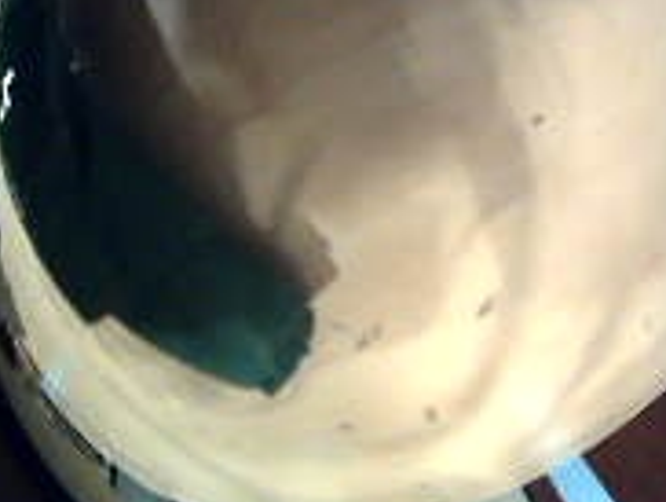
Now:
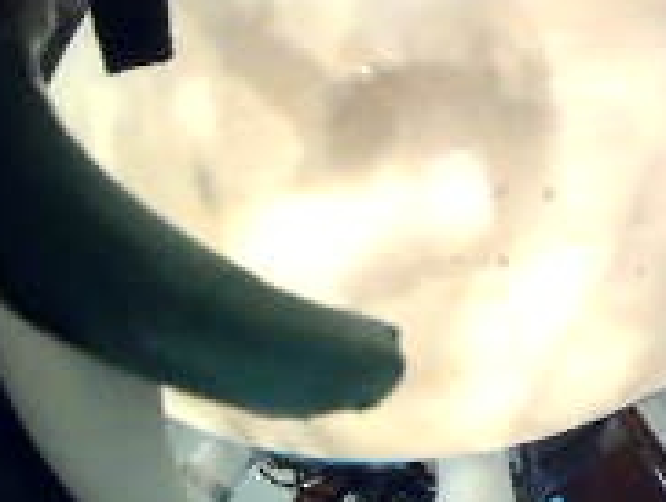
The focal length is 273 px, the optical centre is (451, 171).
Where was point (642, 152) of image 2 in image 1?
out of view
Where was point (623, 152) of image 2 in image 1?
[638, 136]
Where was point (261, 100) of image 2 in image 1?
out of view
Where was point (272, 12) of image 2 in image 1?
out of view
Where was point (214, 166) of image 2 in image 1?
out of view
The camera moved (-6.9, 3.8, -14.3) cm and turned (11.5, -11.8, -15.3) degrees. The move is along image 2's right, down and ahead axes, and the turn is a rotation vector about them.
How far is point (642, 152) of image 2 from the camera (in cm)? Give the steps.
Same point in image 1: out of view, so can't triangulate
Estimated depth ≈ 20.8 cm
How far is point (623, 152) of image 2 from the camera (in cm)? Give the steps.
Same point in image 1: (638, 136)
Lens distortion: too large to triangulate
Estimated depth ≈ 20.8 cm
